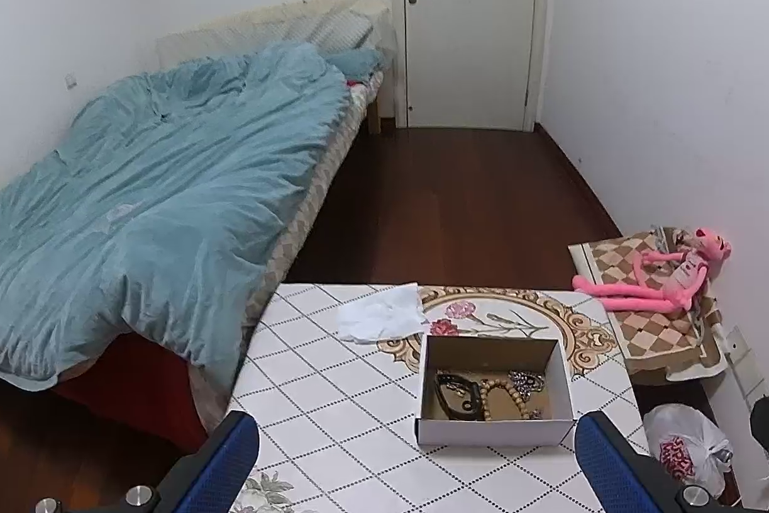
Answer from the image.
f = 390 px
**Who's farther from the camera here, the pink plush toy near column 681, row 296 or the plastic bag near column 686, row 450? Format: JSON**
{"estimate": "pink plush toy"}

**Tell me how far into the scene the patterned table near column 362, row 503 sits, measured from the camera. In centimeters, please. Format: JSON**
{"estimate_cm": 39.6}

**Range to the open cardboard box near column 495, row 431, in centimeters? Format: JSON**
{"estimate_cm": 41.3}

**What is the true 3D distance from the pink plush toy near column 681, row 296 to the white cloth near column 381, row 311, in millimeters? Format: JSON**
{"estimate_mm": 741}

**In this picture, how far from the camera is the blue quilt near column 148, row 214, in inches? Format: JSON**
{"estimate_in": 20.4}

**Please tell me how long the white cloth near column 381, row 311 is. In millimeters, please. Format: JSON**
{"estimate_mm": 137}

